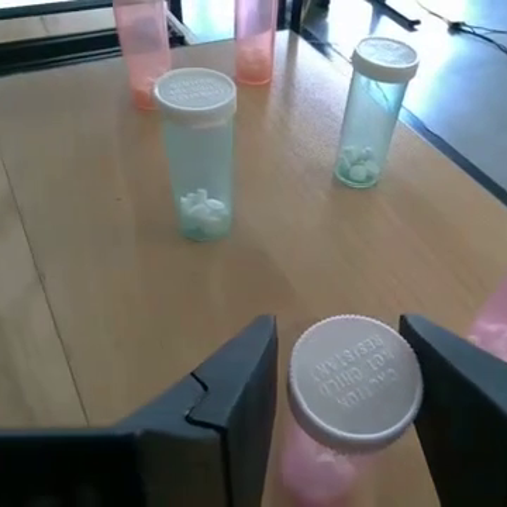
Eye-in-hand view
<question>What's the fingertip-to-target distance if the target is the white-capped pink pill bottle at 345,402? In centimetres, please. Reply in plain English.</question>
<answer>The straight-line distance between the gripper tips and the white-capped pink pill bottle at 345,402 is 2.7 cm.</answer>
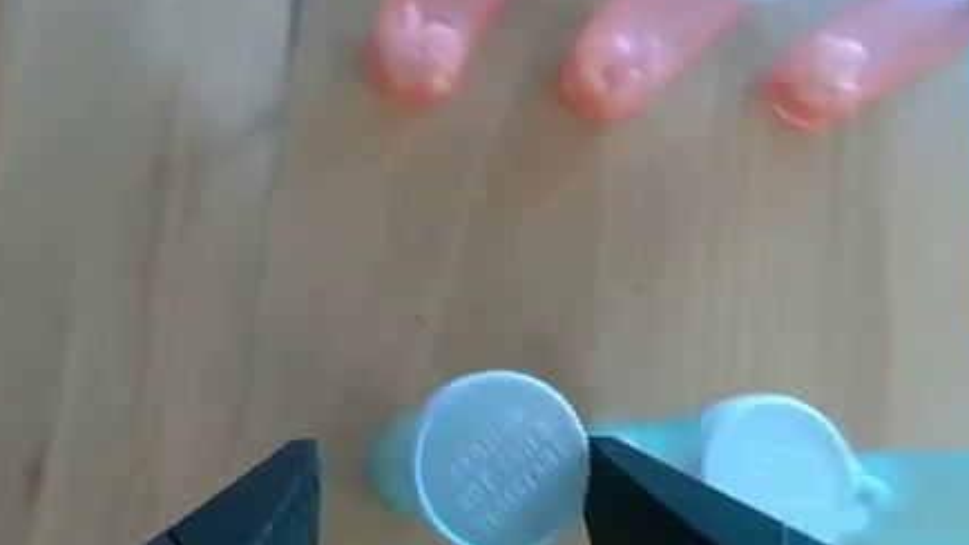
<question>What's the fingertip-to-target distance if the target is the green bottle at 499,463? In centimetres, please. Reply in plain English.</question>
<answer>The straight-line distance between the gripper tips and the green bottle at 499,463 is 0.9 cm.</answer>
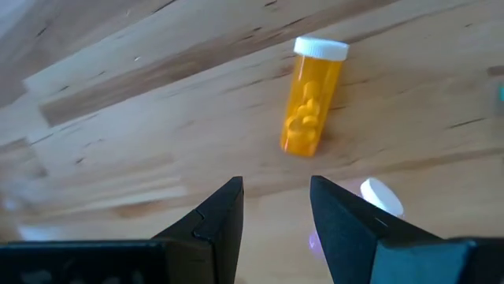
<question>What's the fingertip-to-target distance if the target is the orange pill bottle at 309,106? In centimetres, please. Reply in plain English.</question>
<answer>The straight-line distance between the gripper tips and the orange pill bottle at 309,106 is 5.3 cm.</answer>
